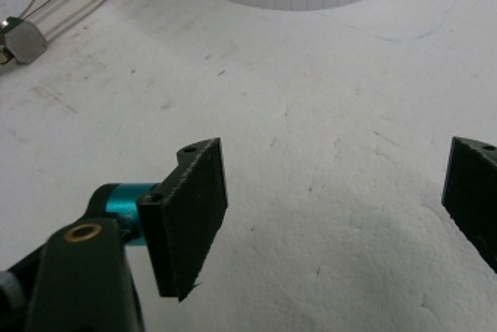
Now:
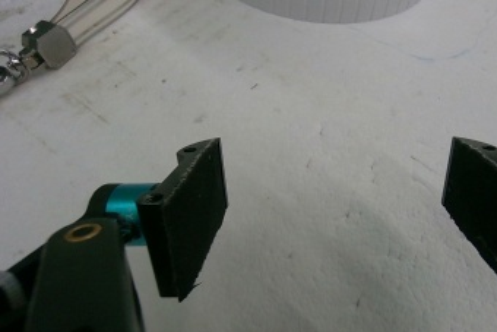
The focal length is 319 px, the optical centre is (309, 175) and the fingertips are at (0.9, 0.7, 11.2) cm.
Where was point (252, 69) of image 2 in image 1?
[219, 57]
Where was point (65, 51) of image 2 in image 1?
[35, 47]
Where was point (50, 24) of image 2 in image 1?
[18, 19]
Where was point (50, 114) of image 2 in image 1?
[20, 107]
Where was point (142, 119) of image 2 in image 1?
[111, 107]
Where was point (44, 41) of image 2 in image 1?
[12, 37]
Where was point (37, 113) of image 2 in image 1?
[7, 106]
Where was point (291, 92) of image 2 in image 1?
[257, 77]
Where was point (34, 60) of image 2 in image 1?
[4, 56]
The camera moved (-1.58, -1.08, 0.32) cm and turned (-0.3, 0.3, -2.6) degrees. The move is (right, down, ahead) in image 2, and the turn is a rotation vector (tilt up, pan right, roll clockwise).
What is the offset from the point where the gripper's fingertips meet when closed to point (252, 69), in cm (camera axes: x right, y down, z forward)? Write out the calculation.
In image 1: (219, 57)
Lens distortion: small
Without the rotation = (219, 57) rotated by (0.3, -0.3, 2.6) degrees = (223, 51)
Shift in x = 223 - 252 = -29 px
Pixels from centre = 223 - 309 = -86 px
Depth = (focal length * move right - pixels from centre * move ahead) / shift = (319 * (-1.58) - (-86) * 0.32) / (-29) = (-504.02 - (-27.52)) / (-29) = -476.5 / (-29) = 16.4 cm
Right of the camera = (x - centre x) * depth / focal length = (252 - 309) * 16.4 / 319 = -2.9 cm
Down from the camera = (y - centre y) * depth / focal length = (69 - 175) * 16.4 / 319 = -5.4 cm
From the fingertips = (right, down, depth) - fingertips = (-2.9, -5.4, 16.4) - (0.9, 0.7, 11.2) = (-3.8, -6.1, 5.2) cm
Between the fingers? no
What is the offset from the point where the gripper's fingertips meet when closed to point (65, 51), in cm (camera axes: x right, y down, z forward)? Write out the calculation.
In image 1: (35, 47)
Lens distortion: small
Without the rotation = (35, 47) rotated by (0.3, -0.3, 2.6) degrees = (38, 32)
Shift in x = 38 - 65 = -27 px
Pixels from centre = 38 - 309 = -271 px
Depth = (focal length * move right - pixels from centre * move ahead) / shift = (319 * (-1.58) - (-271) * 0.32) / (-27) = (-504.02 - (-86.72)) / (-27) = -417.3 / (-27) = 15.5 cm
Right of the camera = (x - centre x) * depth / focal length = (65 - 309) * 15.5 / 319 = -11.9 cm
Down from the camera = (y - centre y) * depth / focal length = (51 - 175) * 15.5 / 319 = -6.0 cm
From the fingertips = (right, down, depth) - fingertips = (-11.9, -6.0, 15.5) - (0.9, 0.7, 11.2) = (-12.8, -6.7, 4.3) cm
Between the fingers? no
